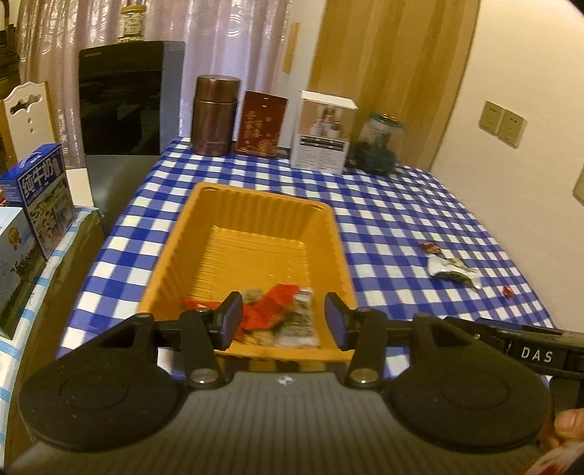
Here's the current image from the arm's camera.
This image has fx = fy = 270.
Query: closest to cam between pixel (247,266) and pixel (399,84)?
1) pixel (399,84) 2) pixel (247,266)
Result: 2) pixel (247,266)
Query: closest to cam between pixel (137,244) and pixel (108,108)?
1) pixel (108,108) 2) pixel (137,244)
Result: 2) pixel (137,244)
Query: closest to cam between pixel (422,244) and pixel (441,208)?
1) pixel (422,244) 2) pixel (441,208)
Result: 1) pixel (422,244)
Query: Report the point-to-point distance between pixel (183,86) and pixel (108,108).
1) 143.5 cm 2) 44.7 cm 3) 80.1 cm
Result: 3) 80.1 cm
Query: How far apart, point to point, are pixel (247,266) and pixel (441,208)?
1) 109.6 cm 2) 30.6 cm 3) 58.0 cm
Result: 3) 58.0 cm
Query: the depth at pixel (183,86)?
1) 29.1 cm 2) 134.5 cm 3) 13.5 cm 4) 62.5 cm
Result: 2) 134.5 cm
